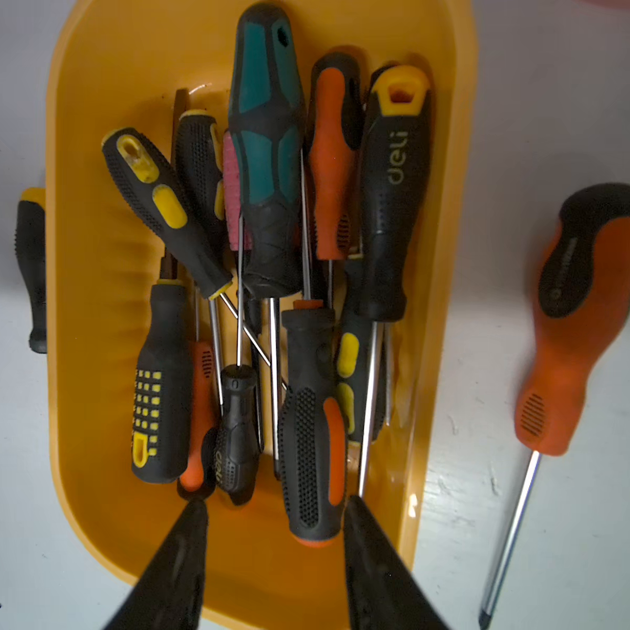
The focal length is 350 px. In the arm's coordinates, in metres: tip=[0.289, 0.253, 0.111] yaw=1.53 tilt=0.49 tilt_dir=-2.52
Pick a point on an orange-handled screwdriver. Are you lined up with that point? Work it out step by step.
Orange-handled screwdriver: pixel (589, 276)
Going straight down, the gripper lands at: (313, 429)
Error right in the image ~ 0.098 m
Error up in the image ~ 0.061 m
Image right, in the arm's axes = (cos(yaw), sin(yaw)) = (cos(1.53), sin(1.53)) = (0.041, 0.999)
Image up, in the arm's axes = (-sin(yaw), cos(yaw)) = (-0.999, 0.041)
Move = error right * image right + error up * image up = 0.098 * (0.041, 0.999) + 0.061 * (-0.999, 0.041) = (-0.057, 0.100) m
Goal = tip + move = (0.289, 0.253) + (-0.057, 0.100) = (0.232, 0.353) m
Distance to move = sqrt((-0.057)**2 + 0.100**2) = 0.115 m
Lined up (within 0.02 m)? 0.115 >= 0.02, so no
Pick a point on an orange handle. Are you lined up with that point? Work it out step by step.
Orange handle: pixel (337, 110)
Going straight down, the gripper lands at: (313, 429)
Error right in the image ~ 0.005 m
Error up in the image ~ 0.126 m
Image right, in the arm's axes = (cos(yaw), sin(yaw)) = (cos(1.53), sin(1.53)) = (0.041, 0.999)
Image up, in the arm's axes = (-sin(yaw), cos(yaw)) = (-0.999, 0.041)
Move = error right * image right + error up * image up = 0.005 * (0.041, 0.999) + 0.126 * (-0.999, 0.041) = (-0.126, 0.010) m
Goal = tip + move = (0.289, 0.253) + (-0.126, 0.010) = (0.163, 0.263) m
Distance to move = sqrt((-0.126)**2 + 0.010**2) = 0.126 m
Lined up (within 0.02 m)? 0.126 >= 0.02, so no
